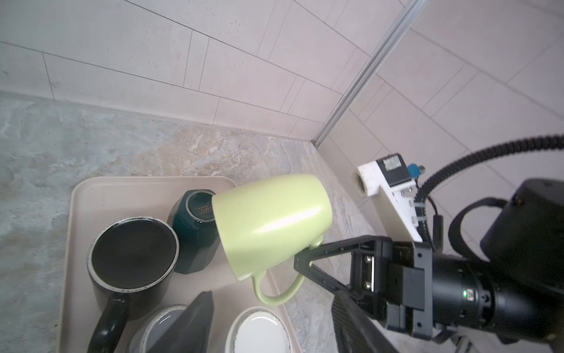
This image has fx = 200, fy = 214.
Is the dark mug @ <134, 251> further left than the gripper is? yes
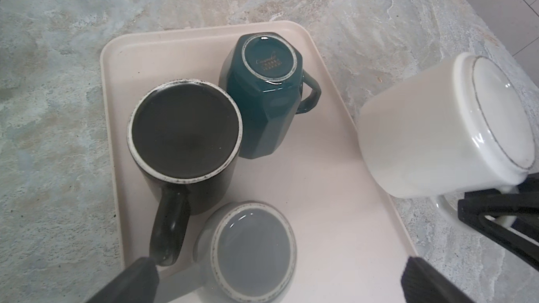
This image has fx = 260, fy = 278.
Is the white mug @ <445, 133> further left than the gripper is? no
